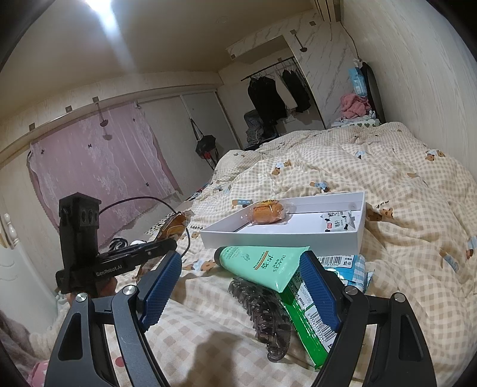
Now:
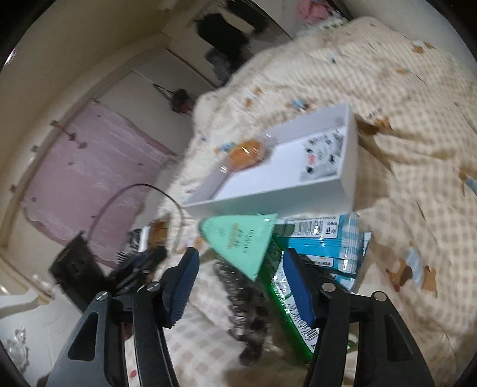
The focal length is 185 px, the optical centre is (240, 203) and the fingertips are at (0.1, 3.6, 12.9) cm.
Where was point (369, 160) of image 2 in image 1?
[371, 238]
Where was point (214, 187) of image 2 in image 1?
[233, 227]
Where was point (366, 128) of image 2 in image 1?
[372, 216]
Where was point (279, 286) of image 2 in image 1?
[300, 301]
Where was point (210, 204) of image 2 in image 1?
[232, 235]
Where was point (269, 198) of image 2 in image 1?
[297, 239]
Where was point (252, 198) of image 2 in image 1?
[277, 237]
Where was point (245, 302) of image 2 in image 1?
[268, 313]
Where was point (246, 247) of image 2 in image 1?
[277, 267]
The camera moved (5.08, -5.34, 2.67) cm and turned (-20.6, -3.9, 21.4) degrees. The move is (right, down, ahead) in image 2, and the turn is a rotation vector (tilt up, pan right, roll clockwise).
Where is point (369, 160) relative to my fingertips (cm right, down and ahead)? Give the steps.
In image 1: (371, 238)
Lens distortion: too large to triangulate
Depth by eye ~ 18.0 cm
Right of the camera ~ 15.8 cm
Down from the camera ~ -5.3 cm
Offset = (right, down, depth) - fingertips = (15.8, -5.3, 18.0) - (0.1, 3.6, 12.9) = (15.7, -8.9, 5.1) cm
Between the fingers? no
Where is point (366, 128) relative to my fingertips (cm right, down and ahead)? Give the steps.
In image 1: (372, 216)
Lens distortion: too large to triangulate
Depth by eye ~ 21.1 cm
Right of the camera ~ 18.8 cm
Down from the camera ~ -11.2 cm
Offset = (right, down, depth) - fingertips = (18.8, -11.2, 21.1) - (0.1, 3.6, 12.9) = (18.7, -14.8, 8.2) cm
Between the fingers? no
